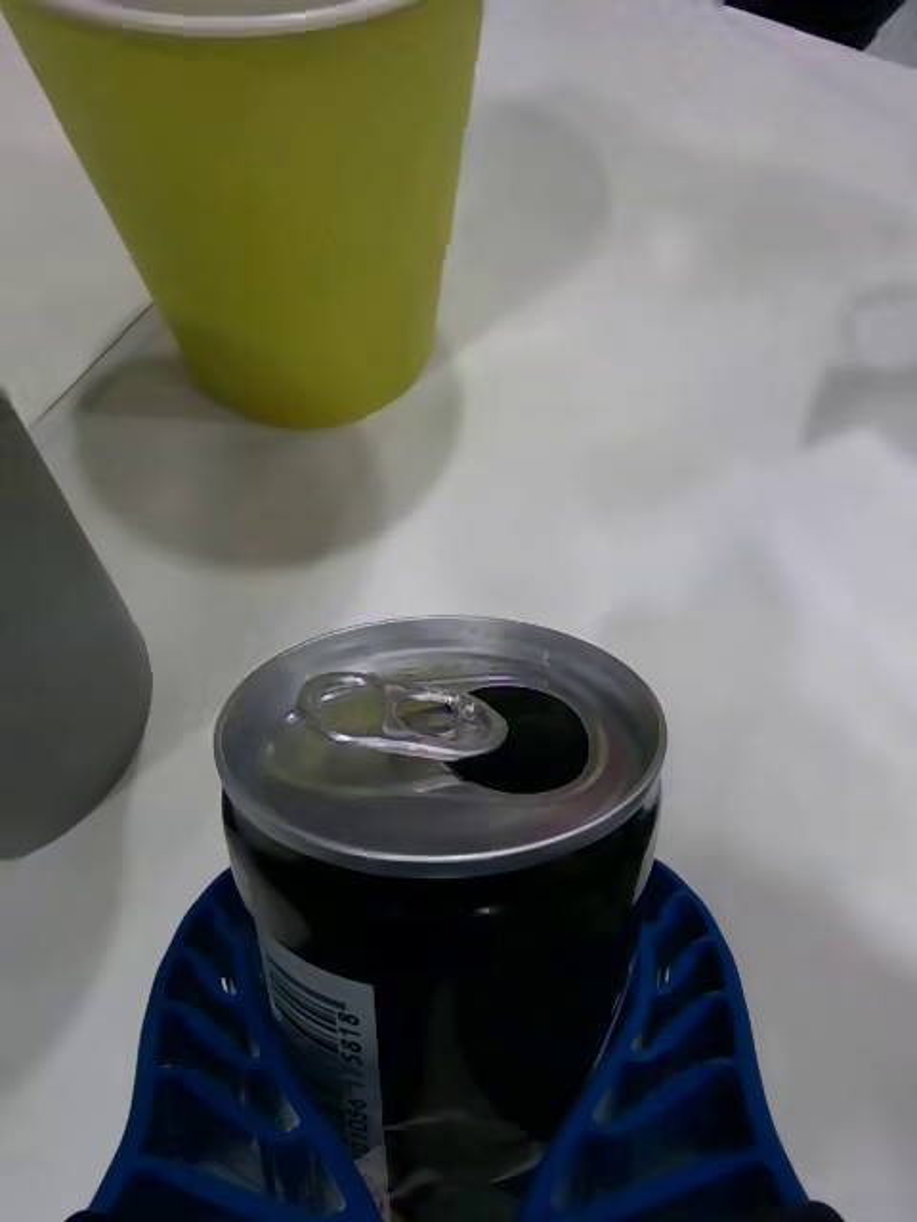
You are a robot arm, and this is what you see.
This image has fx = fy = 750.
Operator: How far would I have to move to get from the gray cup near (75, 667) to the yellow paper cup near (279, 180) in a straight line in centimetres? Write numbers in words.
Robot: Twenty centimetres
